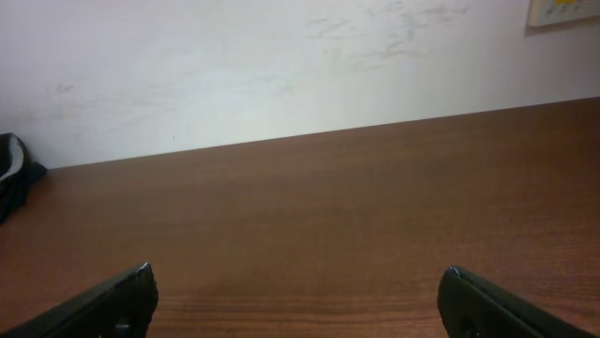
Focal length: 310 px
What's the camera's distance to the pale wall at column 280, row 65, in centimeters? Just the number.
57.8
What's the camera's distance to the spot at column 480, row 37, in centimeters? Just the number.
53.1
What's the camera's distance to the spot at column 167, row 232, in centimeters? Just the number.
42.5
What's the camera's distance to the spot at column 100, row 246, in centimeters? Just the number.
42.4
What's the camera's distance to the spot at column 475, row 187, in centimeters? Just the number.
39.2
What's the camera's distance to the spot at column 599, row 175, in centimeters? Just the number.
36.9
